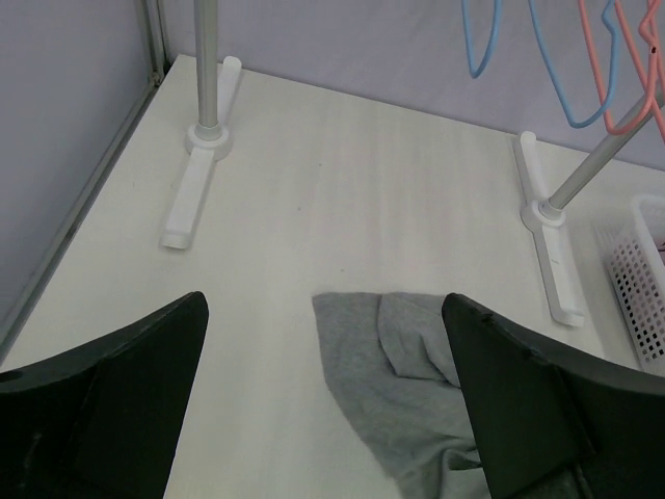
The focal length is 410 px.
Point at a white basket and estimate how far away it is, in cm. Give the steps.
Pixel: (636, 264)
Edge pixels: (636, 197), (636, 352)
Span in pixels = 352 - 197 = 155 px
Real span ≈ 20.8 cm
Distance from the camera = focal length × real span / span in pixels = 410 × 20.8 / 155 = 55.0 cm
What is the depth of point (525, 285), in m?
0.557
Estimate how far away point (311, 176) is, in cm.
58.5
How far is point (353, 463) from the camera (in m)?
0.393
